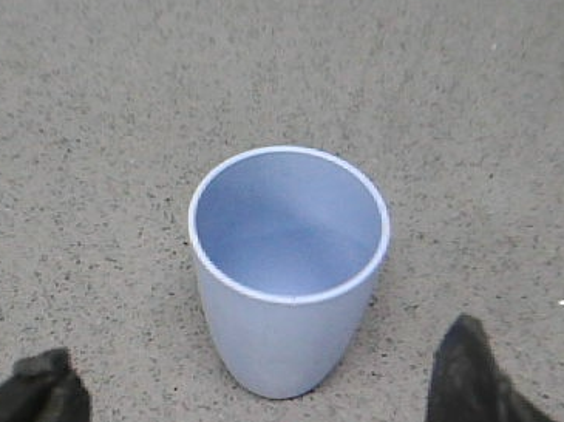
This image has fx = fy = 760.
depth to the spot at pixel (328, 404): 36.0 centimeters.
farther object (the spot at pixel (442, 234) | the spot at pixel (56, 53)): The spot at pixel (56, 53).
estimated depth of the spot at pixel (28, 339): 37.5 centimeters.
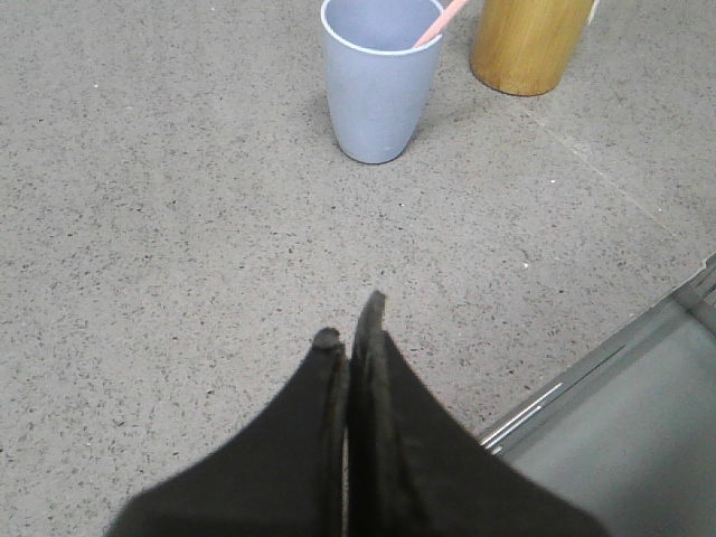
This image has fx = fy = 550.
depth to the spot at pixel (157, 41): 48.7 centimeters.
farther object (the spot at pixel (289, 229) | the spot at pixel (22, 357)): The spot at pixel (289, 229).
estimated depth of the spot at pixel (329, 96): 38.1 centimeters.
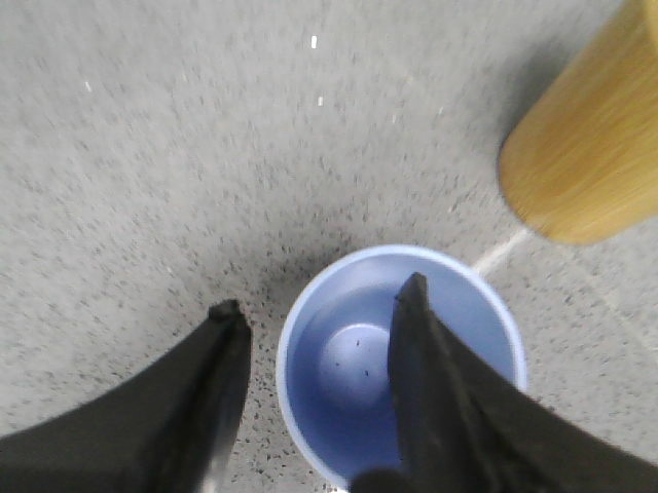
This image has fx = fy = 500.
depth to the spot at pixel (209, 190): 28.3 centimeters.
farther object (the spot at pixel (239, 158) | the spot at pixel (204, 387)): The spot at pixel (239, 158).
estimated depth of the spot at pixel (601, 84): 19.1 centimeters.
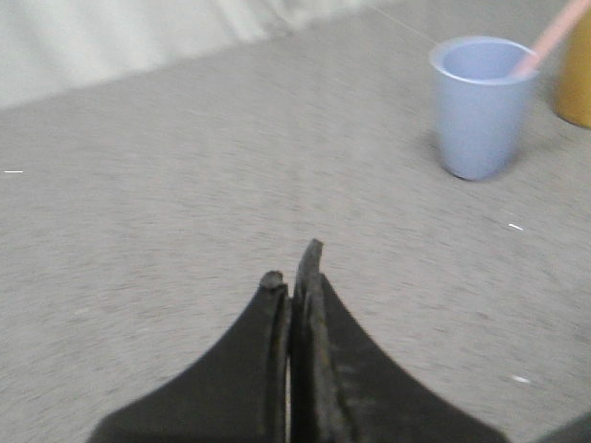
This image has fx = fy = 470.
depth to the spot at pixel (1, 123): 63.1 centimeters.
farther object (the spot at pixel (507, 270) | the spot at pixel (322, 344)): The spot at pixel (507, 270).
estimated depth of the spot at pixel (67, 85): 67.3 centimeters.
